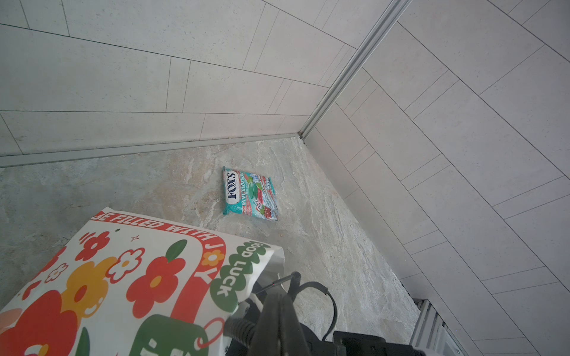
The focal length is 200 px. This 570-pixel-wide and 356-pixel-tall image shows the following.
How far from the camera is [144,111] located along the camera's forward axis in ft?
1.375

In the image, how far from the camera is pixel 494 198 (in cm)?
51.9

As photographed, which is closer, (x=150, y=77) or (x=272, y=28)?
(x=150, y=77)

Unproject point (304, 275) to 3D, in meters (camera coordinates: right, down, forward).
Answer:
(0.072, 0.199, 0.494)

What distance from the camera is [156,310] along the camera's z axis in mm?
113

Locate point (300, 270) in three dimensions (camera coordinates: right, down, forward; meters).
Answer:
(0.063, 0.188, 0.496)

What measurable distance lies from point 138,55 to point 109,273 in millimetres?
354

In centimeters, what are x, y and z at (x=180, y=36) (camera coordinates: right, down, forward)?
(-16.6, -25.2, 34.8)

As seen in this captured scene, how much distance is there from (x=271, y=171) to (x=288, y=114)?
0.229 metres

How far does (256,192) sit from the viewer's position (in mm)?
543

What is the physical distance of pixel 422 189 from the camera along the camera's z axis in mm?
623

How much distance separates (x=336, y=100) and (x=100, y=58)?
2.215 feet

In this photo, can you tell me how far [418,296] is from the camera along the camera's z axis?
2.298 ft

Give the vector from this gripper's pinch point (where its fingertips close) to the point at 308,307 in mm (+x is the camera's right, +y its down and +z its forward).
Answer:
(76, 201, 359)

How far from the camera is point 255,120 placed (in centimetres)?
65.1

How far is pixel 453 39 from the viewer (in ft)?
1.666

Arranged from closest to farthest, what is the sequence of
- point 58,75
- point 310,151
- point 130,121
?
point 58,75 → point 130,121 → point 310,151

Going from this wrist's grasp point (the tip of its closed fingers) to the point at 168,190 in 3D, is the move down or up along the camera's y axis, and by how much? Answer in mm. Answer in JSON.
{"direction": "up", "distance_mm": 50}

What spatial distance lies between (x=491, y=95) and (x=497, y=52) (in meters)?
0.088

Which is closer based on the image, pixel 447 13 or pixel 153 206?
pixel 153 206

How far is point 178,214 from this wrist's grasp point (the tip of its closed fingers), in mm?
382

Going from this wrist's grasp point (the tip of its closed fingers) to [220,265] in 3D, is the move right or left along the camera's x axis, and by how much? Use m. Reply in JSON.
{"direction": "left", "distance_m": 0.035}

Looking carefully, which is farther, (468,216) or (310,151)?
(310,151)

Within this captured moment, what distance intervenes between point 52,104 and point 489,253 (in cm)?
102.6

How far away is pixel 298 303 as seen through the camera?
44.8 centimetres

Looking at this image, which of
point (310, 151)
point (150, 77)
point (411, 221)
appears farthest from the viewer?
point (310, 151)

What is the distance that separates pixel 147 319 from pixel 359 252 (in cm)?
63.7
